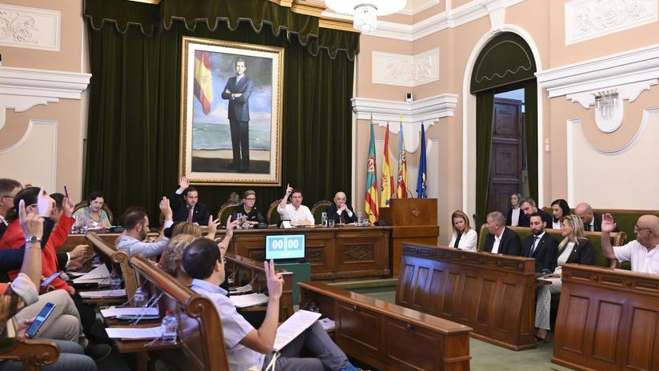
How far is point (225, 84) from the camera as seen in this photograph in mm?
10104

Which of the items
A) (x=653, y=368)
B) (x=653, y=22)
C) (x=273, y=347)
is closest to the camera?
(x=273, y=347)

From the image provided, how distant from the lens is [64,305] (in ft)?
11.7

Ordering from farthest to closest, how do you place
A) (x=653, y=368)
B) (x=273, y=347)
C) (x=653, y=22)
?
1. (x=653, y=22)
2. (x=653, y=368)
3. (x=273, y=347)

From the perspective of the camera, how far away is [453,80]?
10.4m

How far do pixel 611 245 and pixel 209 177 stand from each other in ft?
21.4

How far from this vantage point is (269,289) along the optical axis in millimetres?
2614

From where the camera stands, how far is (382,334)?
10.1 feet

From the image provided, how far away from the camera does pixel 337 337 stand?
3.48 m

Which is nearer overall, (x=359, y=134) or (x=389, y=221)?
(x=389, y=221)

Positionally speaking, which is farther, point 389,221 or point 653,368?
point 389,221

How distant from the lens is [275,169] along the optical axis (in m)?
10.4

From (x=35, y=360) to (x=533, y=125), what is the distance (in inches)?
303

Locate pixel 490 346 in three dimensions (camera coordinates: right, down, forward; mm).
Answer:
(1363, 1359, 5076)

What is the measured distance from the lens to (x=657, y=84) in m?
6.83

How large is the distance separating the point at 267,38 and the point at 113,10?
2460 mm

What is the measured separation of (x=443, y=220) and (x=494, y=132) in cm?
214

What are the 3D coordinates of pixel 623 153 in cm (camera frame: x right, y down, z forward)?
(362, -40, 724)

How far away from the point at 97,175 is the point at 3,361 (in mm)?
7225

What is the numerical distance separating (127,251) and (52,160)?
5315 millimetres

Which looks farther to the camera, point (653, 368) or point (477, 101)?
point (477, 101)

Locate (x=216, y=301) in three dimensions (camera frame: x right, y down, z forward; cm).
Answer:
(-48, 49, 262)

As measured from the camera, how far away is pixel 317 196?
424 inches
